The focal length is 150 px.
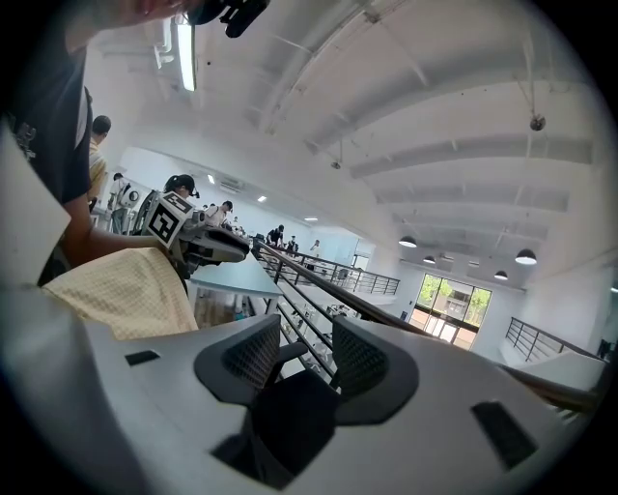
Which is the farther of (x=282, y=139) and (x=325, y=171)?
(x=325, y=171)

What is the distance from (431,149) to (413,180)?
1.21 m

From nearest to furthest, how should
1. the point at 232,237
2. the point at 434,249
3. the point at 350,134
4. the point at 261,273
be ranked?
the point at 232,237, the point at 261,273, the point at 350,134, the point at 434,249

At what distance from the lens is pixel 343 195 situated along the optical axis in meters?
4.27

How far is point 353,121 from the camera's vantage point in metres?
2.22

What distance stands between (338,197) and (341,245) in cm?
250.5

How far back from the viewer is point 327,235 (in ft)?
20.28

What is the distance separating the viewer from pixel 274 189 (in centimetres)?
348.1

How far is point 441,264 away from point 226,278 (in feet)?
25.17

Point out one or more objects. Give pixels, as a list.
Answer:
- cloth [126,289]

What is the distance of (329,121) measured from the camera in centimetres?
237.6

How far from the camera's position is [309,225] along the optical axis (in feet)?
19.83

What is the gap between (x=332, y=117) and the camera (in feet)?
7.41

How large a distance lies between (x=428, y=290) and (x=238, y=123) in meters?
9.64

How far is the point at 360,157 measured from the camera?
10.774 feet

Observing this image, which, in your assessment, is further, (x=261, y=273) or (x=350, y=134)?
(x=350, y=134)

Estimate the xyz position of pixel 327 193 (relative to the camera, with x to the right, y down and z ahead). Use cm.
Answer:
(53.6, -147.5, 405.9)

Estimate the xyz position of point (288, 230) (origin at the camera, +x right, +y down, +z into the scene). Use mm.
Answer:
(-857, -581, 5865)
